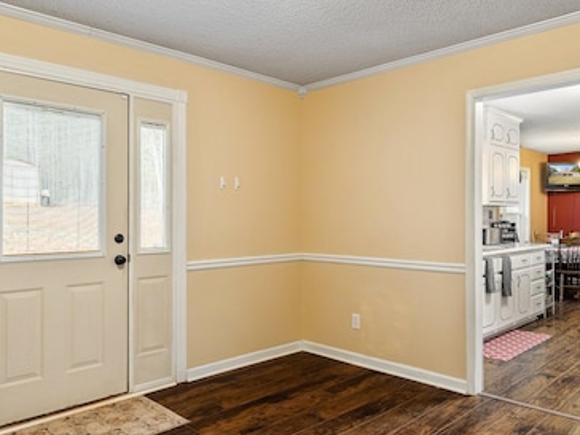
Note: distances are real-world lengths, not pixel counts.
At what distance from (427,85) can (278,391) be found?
248 cm

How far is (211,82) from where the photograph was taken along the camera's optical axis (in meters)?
4.00

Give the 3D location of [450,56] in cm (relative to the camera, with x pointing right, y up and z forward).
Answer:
(114, 113, 352)

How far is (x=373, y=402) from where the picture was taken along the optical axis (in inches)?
127

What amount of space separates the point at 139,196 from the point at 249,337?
1.49 meters

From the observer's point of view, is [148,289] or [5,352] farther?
[148,289]

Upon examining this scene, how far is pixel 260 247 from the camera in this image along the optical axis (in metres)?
4.30

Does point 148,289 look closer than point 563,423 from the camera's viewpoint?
No

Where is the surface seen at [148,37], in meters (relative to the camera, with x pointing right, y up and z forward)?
(-0.92, 1.18, 3.49)

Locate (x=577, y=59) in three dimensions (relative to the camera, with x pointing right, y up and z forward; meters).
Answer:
(1.71, 0.93, 2.88)

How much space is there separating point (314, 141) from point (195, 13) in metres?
1.74

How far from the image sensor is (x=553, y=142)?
7698mm

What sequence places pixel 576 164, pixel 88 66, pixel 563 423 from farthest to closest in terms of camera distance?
1. pixel 576 164
2. pixel 88 66
3. pixel 563 423

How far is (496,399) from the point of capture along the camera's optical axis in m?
3.21

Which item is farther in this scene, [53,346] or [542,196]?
[542,196]

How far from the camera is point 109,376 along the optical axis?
3377 mm

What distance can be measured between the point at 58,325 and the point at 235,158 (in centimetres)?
180

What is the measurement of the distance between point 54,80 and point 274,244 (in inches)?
81.1

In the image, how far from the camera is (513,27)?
311 cm

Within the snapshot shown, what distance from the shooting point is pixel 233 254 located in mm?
4099

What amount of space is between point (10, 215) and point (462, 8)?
2876 mm

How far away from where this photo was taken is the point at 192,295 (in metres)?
3.81

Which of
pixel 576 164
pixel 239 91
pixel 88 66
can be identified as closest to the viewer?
pixel 88 66
